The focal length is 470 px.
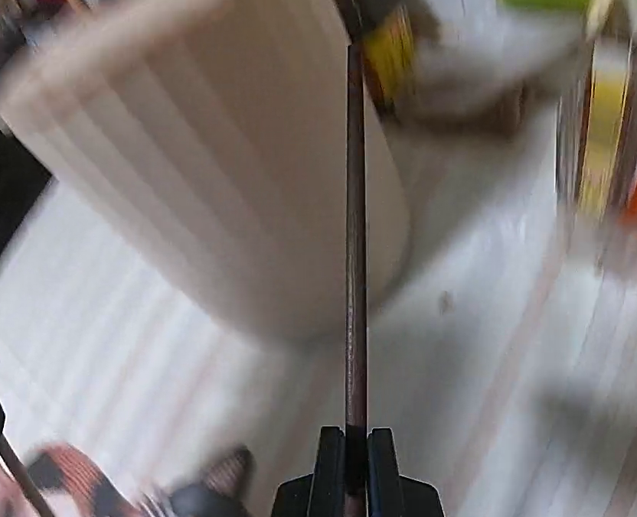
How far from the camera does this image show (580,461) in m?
0.20

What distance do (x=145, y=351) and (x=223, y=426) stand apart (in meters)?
0.09

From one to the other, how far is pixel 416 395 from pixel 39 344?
318 mm

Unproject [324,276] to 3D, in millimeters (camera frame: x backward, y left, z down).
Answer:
(-242, -3, 9)

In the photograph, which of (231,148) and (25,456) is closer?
(231,148)

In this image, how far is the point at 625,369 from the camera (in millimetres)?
219

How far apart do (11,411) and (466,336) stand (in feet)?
1.22

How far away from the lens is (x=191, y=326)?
12.60 inches

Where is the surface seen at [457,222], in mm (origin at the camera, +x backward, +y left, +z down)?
(-300, -91, -25)

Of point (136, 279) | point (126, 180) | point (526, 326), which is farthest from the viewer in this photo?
point (136, 279)

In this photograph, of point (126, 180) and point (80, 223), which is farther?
point (80, 223)

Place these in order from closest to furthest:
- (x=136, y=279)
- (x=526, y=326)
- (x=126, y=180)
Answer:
(x=126, y=180), (x=526, y=326), (x=136, y=279)

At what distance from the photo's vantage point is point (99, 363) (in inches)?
13.08

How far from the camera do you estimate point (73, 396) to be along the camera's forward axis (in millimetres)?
322

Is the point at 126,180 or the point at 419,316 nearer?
the point at 126,180

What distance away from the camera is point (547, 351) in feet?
0.79

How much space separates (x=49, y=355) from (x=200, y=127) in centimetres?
29.3

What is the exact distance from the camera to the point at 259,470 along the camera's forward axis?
0.827ft

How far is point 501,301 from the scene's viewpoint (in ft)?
0.87

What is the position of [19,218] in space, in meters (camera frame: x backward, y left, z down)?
(-0.452, 0.341, -0.056)

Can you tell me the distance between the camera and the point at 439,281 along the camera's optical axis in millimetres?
286

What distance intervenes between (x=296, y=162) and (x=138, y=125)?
0.07 m

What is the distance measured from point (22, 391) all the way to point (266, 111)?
0.33 m
